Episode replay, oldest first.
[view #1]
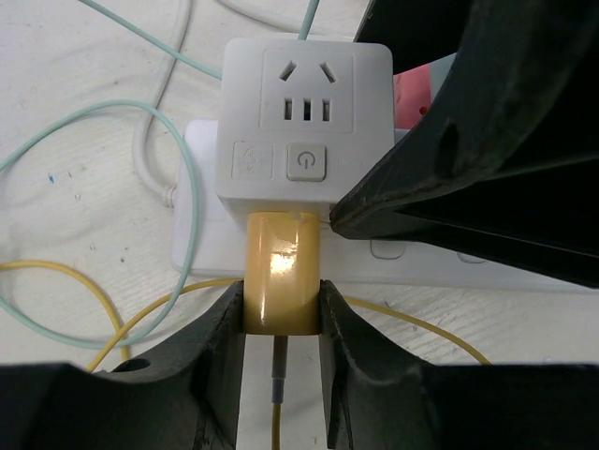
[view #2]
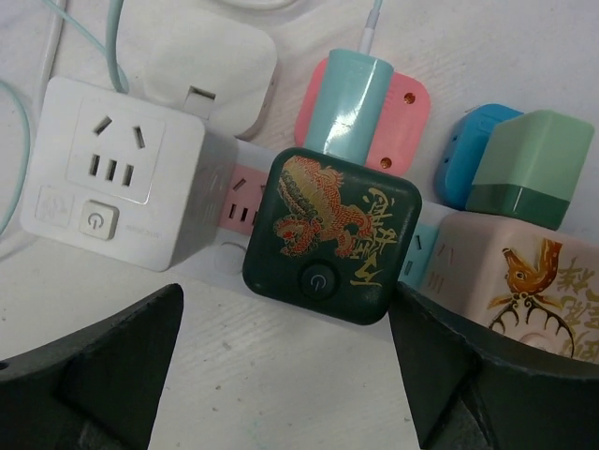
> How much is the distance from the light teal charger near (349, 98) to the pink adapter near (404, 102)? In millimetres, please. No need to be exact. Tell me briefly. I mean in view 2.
approx 61 mm
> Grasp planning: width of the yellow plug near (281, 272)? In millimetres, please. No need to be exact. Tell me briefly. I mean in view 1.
roughly 25 mm
